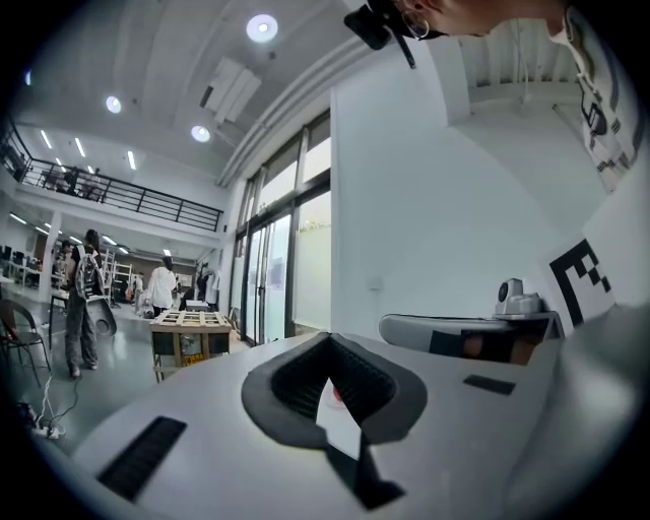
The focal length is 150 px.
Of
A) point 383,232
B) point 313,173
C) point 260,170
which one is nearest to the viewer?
point 383,232

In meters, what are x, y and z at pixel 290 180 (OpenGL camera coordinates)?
(-0.684, 1.432, -2.596)

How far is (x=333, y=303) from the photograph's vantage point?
46.79 inches

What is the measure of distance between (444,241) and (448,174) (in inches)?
18.79

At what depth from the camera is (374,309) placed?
3.277ft

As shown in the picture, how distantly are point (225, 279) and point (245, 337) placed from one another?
1.562 metres

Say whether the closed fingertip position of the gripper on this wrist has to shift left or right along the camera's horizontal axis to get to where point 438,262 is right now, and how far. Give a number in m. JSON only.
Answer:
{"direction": "right", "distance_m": 0.640}

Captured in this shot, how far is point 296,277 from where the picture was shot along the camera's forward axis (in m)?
2.053

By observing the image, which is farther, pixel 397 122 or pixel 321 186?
pixel 321 186

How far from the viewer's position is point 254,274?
2782mm

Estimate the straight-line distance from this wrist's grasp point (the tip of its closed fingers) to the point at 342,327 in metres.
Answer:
1.122

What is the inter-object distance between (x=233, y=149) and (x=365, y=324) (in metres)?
5.418

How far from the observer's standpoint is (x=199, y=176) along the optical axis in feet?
12.124

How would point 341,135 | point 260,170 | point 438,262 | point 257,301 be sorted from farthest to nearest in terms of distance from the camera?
point 260,170, point 257,301, point 341,135, point 438,262

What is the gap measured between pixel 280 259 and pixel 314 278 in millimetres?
754

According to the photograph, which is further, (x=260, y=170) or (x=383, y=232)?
(x=260, y=170)

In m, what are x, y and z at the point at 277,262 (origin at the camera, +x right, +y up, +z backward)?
(-0.788, -0.064, -2.327)

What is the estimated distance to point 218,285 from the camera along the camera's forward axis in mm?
3214

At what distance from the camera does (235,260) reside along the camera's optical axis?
11.880 feet

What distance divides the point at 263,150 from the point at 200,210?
8.695 feet

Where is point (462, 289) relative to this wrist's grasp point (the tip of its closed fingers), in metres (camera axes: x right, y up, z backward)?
(0.732, -0.121, -0.572)

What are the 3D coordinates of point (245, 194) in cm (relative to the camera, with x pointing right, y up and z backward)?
(-243.9, 188.1, -401.1)

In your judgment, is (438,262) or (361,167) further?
(361,167)

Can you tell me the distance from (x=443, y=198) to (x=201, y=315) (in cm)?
205.2

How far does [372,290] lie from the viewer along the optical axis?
103.2 centimetres

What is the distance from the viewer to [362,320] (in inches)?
40.78

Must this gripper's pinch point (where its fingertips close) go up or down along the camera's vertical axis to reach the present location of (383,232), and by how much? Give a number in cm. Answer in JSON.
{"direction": "up", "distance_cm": 24.1}
